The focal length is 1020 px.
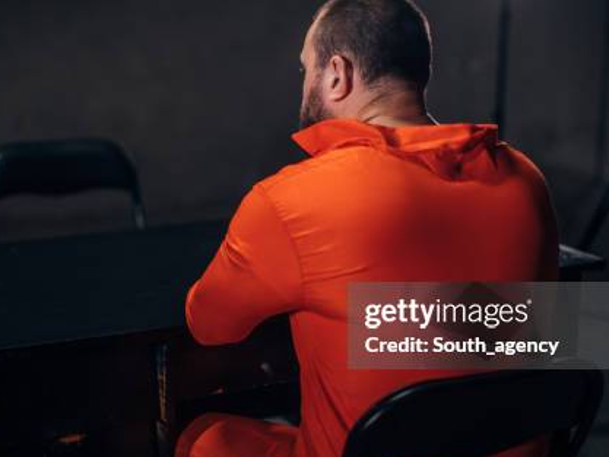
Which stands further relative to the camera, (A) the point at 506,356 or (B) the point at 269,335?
(B) the point at 269,335

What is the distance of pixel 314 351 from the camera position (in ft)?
5.09

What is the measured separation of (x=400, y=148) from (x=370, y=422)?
15.8 inches

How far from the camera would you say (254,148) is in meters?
6.00

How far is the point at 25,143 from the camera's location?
319cm

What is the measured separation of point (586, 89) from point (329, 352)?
5429 millimetres

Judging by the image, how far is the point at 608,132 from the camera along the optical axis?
21.2 ft

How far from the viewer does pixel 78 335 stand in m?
1.80

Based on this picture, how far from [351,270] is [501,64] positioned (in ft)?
13.1

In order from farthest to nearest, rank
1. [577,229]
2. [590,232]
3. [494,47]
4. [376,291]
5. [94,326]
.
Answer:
[494,47]
[577,229]
[590,232]
[94,326]
[376,291]

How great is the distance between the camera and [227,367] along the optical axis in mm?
2084

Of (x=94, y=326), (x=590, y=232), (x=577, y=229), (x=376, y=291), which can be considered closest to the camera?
(x=376, y=291)

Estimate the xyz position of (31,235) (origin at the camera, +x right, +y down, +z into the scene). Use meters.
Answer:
(-1.42, 0.04, 5.25)

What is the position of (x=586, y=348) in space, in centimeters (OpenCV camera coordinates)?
(99, 42, 360)

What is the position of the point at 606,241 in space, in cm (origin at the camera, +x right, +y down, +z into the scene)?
(151, 7, 514)

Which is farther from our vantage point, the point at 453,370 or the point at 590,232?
the point at 590,232

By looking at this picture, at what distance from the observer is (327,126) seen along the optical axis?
1.57 m

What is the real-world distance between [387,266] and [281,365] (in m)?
0.77

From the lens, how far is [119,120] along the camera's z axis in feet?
18.5

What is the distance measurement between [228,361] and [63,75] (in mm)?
3695

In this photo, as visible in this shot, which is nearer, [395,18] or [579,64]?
[395,18]

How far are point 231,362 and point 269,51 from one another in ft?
13.2

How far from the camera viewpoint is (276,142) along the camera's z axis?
6048 mm
